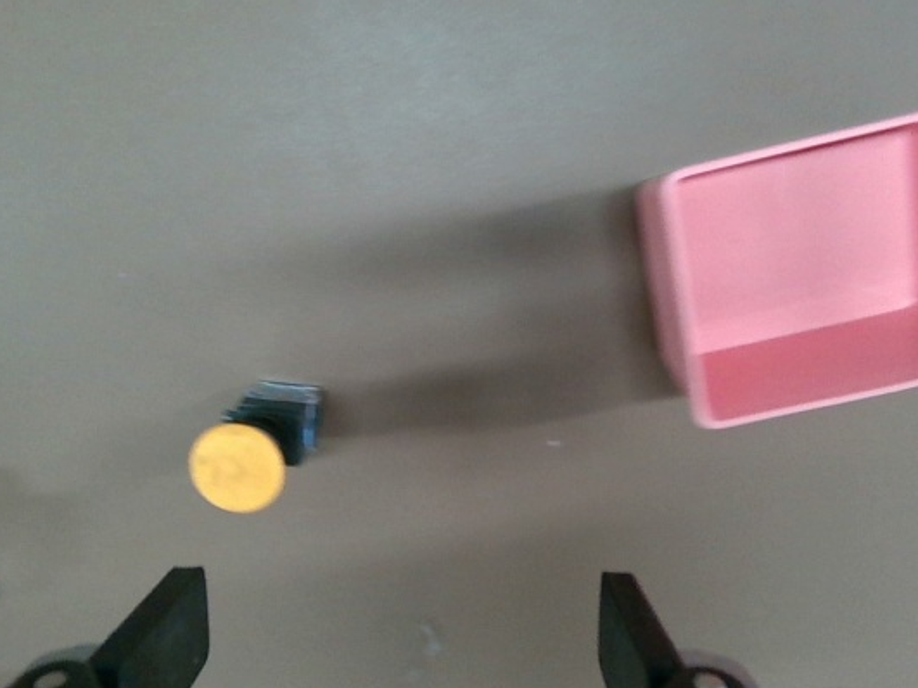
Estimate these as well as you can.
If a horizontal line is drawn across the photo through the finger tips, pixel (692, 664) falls below it.
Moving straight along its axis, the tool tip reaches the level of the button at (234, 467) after 11.5 centimeters.
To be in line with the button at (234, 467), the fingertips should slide 8.0 centimeters to the left.
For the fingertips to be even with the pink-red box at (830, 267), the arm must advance 17.6 centimeters.
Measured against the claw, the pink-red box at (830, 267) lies right.
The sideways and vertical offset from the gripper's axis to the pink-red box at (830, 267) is 20.1 centimeters to the right and 7.9 centimeters up.
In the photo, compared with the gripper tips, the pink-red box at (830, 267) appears higher.
